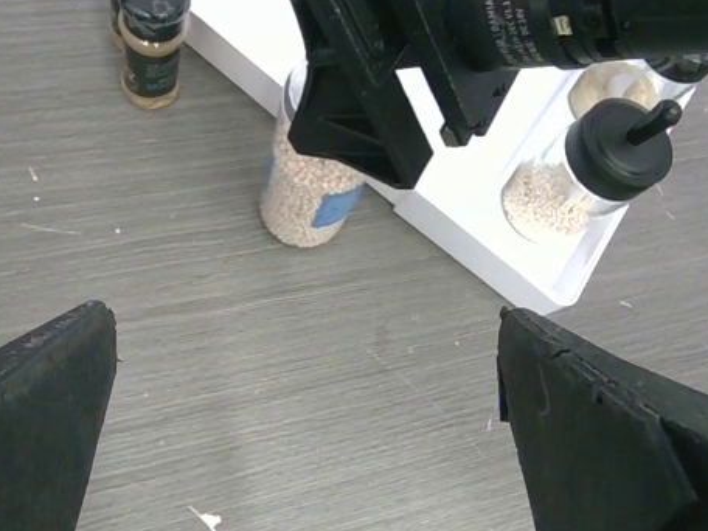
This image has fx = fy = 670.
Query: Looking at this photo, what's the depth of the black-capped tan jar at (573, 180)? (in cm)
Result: 43.3 cm.
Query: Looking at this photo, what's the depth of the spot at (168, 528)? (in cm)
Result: 38.4 cm.
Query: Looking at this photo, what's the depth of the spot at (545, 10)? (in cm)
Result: 20.8 cm.
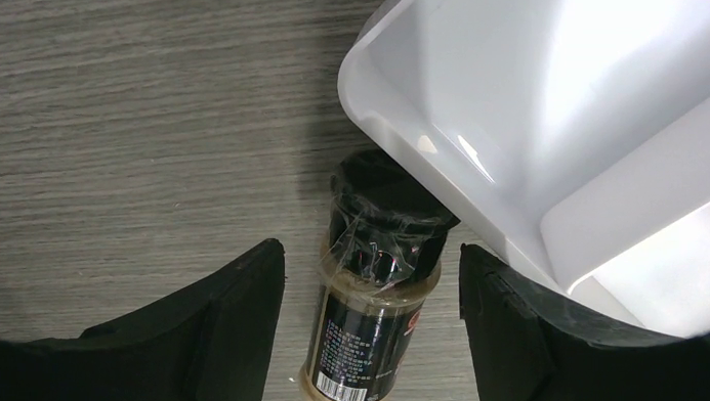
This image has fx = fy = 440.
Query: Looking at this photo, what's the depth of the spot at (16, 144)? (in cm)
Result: 16.6 cm.
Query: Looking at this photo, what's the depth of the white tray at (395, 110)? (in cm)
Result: 11.2 cm.
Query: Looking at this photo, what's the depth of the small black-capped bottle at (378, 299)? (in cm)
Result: 13.2 cm.
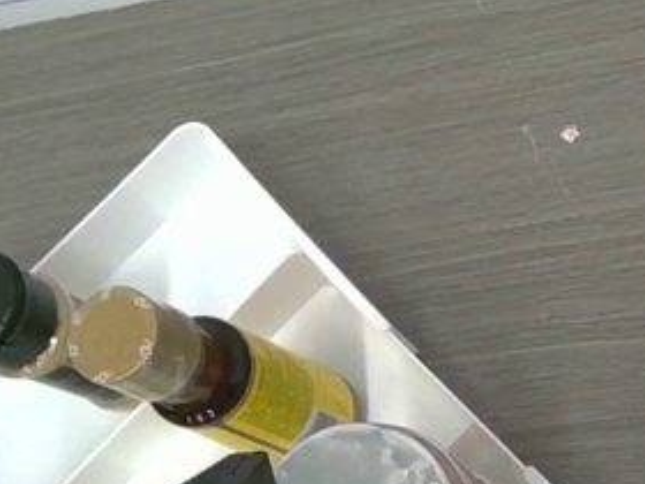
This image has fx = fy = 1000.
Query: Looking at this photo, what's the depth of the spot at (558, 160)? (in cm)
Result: 42.4 cm.
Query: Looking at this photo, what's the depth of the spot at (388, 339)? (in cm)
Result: 41.9 cm.
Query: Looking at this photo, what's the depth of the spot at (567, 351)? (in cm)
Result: 39.4 cm.
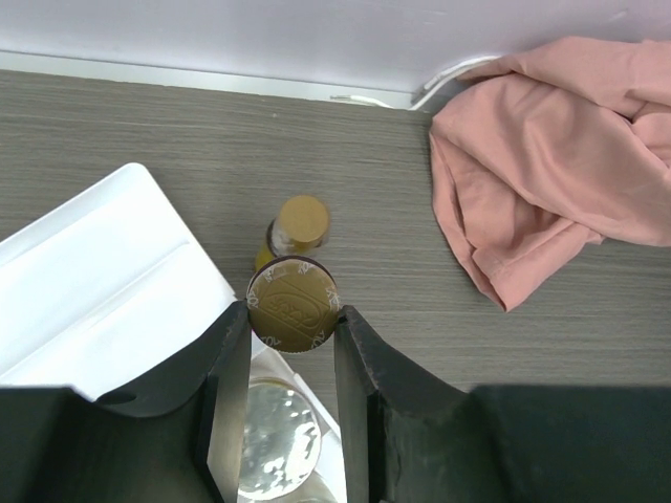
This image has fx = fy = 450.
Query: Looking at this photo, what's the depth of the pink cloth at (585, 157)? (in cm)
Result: 37.8 cm.
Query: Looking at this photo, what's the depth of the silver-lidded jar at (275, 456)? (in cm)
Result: 22.2 cm.
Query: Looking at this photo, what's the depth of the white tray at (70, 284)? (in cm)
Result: 35.4 cm.
